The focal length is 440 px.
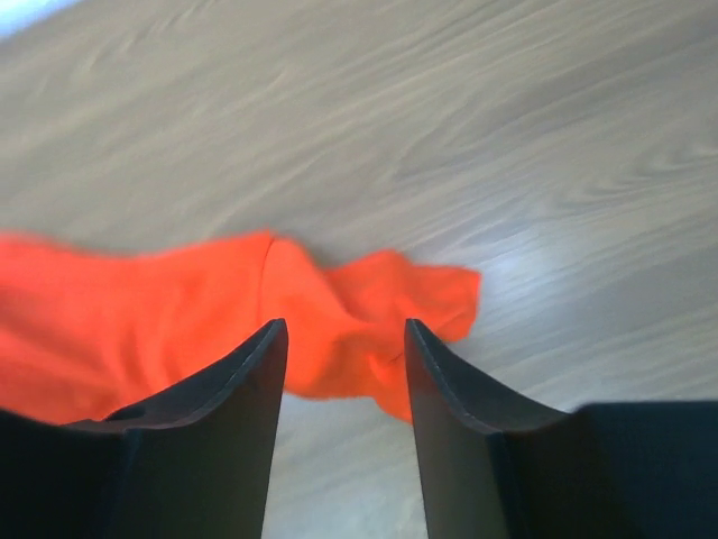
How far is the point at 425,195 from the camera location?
284 mm

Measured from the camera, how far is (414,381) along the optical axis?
0.396ft

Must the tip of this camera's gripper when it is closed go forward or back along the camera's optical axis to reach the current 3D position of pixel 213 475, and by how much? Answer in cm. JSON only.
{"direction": "back", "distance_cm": 7.3}

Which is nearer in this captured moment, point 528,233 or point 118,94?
point 528,233

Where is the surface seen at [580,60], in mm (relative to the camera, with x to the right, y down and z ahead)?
(139, -135, 277)

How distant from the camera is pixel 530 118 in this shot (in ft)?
0.913

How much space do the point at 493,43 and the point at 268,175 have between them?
6.84 inches

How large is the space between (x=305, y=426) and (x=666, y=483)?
0.269 metres

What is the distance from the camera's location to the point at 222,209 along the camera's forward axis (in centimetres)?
30.8

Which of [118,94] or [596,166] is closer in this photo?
[596,166]

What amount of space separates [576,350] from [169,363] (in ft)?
0.825

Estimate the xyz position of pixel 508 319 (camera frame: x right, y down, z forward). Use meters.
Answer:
(0.089, 0.029, 0.266)

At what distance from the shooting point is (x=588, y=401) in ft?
0.830

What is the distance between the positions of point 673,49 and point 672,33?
0.036 feet

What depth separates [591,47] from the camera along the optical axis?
277 mm

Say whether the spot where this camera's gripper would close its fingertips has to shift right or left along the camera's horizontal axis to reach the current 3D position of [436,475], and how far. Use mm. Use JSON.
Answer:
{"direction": "right", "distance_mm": 21}

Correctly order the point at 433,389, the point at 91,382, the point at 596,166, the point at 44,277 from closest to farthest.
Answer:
the point at 433,389
the point at 596,166
the point at 91,382
the point at 44,277

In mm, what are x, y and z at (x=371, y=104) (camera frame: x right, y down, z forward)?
(7, -113, 298)

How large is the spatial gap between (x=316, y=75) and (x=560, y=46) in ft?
0.531

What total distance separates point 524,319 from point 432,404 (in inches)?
7.55

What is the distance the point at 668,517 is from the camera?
0.029m

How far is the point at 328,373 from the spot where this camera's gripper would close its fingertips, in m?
0.116

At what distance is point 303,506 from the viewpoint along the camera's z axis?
0.274m

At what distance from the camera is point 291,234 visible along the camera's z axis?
29.7cm

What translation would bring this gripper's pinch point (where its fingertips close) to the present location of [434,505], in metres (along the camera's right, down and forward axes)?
(0.021, 0.029, -0.058)

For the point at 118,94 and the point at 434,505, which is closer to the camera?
the point at 434,505

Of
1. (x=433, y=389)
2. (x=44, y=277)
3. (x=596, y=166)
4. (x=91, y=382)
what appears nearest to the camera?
(x=433, y=389)
